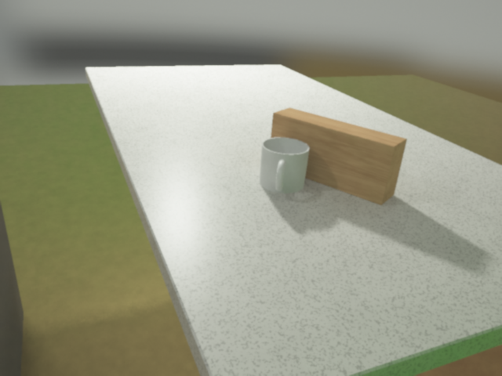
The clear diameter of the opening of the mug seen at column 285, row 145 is 0.07 m.
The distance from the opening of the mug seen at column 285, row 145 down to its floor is 0.06 m.
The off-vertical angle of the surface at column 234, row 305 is 90 deg.
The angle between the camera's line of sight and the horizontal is 26 deg.
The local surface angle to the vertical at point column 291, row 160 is 0 deg.
